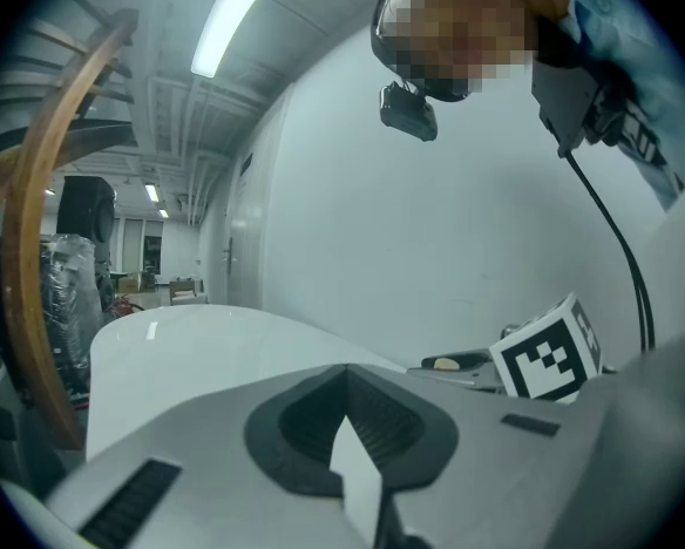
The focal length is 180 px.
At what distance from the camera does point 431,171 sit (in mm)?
241

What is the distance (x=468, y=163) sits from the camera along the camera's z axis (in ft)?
0.660

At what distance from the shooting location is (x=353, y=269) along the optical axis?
1.148ft

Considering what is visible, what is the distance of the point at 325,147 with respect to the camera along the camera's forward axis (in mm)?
410

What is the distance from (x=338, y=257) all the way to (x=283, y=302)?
0.898 ft

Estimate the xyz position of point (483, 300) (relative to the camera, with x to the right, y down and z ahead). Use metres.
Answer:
(0.188, 0.034, 0.197)

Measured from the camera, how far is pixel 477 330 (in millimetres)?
200

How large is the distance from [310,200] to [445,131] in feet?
1.121

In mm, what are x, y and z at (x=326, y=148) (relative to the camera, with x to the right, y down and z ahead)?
(-41, -330, 406)

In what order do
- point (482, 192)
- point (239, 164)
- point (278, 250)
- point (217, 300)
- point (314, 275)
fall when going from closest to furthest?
point (482, 192)
point (314, 275)
point (278, 250)
point (239, 164)
point (217, 300)

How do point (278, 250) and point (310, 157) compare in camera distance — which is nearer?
point (310, 157)

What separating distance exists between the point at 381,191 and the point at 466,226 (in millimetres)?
160

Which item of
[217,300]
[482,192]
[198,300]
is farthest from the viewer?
[198,300]

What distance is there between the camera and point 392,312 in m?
0.291

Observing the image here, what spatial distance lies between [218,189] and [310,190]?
1877 millimetres

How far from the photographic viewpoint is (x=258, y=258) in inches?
25.38

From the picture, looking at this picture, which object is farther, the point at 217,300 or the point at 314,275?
the point at 217,300

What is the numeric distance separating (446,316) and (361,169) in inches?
12.40

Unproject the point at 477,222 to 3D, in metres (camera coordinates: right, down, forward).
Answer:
(0.183, -0.072, 0.201)

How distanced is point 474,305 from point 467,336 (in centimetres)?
4.4

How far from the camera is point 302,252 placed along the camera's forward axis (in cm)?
47.2

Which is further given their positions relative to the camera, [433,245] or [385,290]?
[385,290]

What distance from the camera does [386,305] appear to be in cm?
29.9
